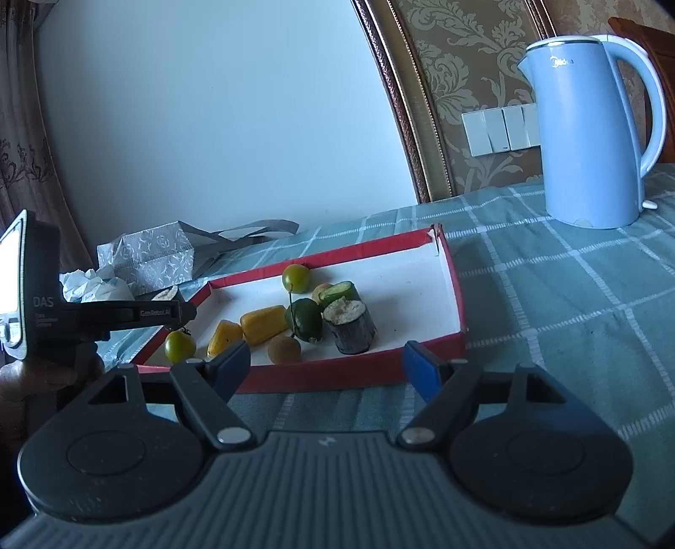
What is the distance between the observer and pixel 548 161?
12.31 inches

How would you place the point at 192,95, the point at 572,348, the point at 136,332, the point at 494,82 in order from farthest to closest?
the point at 192,95 → the point at 494,82 → the point at 136,332 → the point at 572,348

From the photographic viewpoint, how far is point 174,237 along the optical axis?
1.771 feet

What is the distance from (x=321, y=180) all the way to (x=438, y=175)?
278 millimetres

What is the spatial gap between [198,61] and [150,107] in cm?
21.5

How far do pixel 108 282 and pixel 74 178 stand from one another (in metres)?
0.80

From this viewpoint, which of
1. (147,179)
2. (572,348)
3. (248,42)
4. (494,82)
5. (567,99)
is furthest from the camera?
(147,179)

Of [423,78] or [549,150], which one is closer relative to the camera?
[549,150]

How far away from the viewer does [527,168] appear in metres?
0.53

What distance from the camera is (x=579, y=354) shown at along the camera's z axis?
15.0 cm

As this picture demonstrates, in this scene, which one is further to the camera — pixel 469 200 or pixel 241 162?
pixel 241 162

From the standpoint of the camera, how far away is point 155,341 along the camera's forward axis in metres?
0.31

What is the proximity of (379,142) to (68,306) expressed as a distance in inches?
25.42

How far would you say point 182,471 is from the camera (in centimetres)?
4.3

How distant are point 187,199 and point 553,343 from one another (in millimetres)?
909

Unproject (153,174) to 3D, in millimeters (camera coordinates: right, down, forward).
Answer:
(-530, -288, 832)

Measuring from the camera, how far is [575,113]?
238 mm

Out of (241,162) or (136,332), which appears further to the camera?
(241,162)

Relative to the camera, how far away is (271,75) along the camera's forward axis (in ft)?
2.08

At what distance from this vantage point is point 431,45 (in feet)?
1.54

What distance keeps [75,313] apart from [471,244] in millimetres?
392

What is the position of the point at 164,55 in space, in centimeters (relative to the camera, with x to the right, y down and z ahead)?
(-46.1, -60.8, 65.7)

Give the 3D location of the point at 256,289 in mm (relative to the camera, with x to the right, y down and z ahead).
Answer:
(-91, 28, 406)
